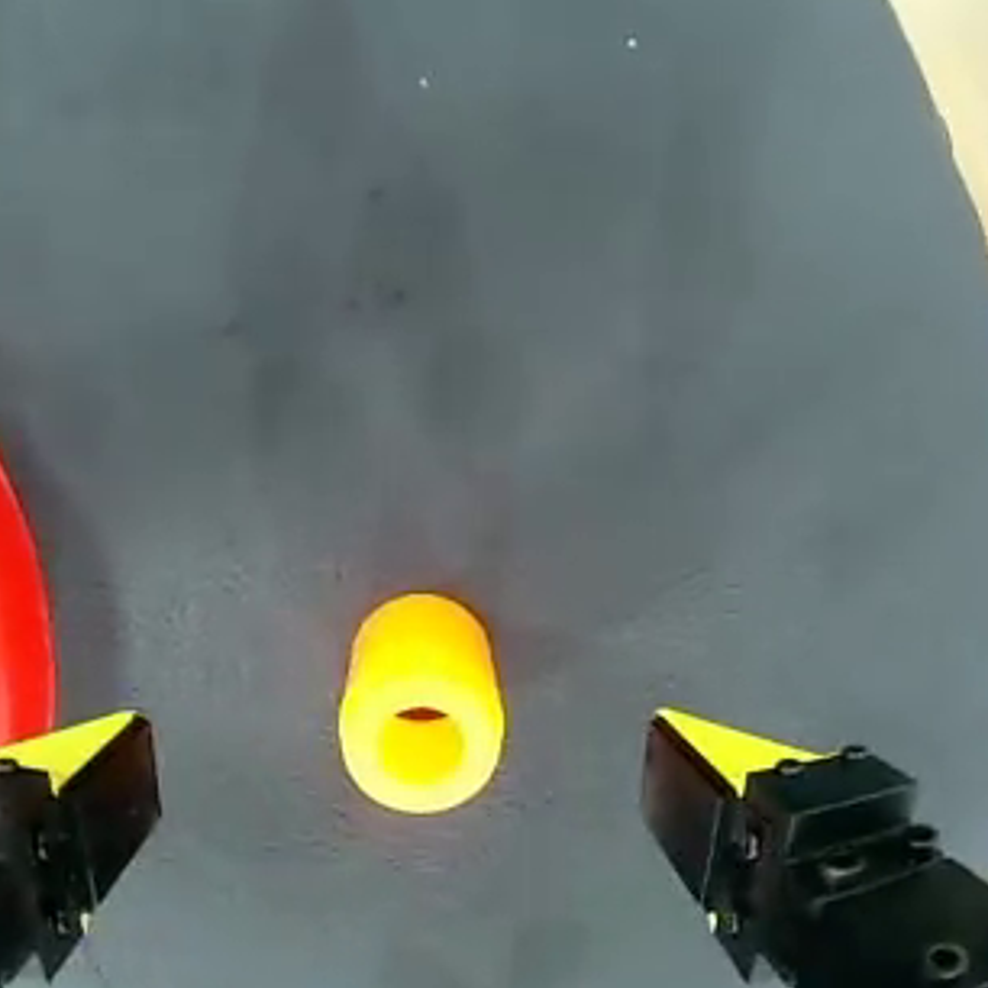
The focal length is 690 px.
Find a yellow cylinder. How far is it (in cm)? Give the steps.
Pixel: (421, 715)
Endpoints: (343, 703), (498, 703)
Span in the image = 498 - 343 = 155 px
Real span ≈ 2.6 cm
Depth = focal length · real span / span in the image = 690 · 2.6 / 155 = 11.6 cm
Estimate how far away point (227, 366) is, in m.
0.155
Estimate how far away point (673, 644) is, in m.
0.156
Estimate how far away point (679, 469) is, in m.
0.155
